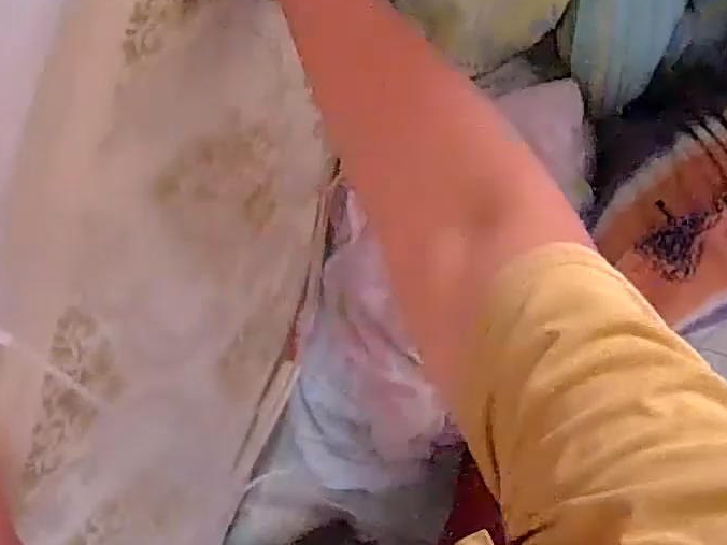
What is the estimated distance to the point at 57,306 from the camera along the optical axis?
0.394m

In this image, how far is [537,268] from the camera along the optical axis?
278 millimetres

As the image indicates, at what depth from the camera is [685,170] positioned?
0.643 metres

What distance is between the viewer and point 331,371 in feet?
2.863

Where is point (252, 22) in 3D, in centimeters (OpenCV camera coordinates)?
(-7.8, -19.2, 48.1)

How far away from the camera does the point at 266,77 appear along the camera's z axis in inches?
20.41

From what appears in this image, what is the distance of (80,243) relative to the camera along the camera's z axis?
1.297 ft

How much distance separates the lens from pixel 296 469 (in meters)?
0.926

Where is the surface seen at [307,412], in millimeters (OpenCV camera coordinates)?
(-73, 192, 901)

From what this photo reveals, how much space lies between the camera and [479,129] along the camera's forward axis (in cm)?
35.6

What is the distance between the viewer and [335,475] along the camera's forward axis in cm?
93.0

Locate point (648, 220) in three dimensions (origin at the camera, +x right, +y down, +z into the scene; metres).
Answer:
(0.304, -0.050, 0.644)
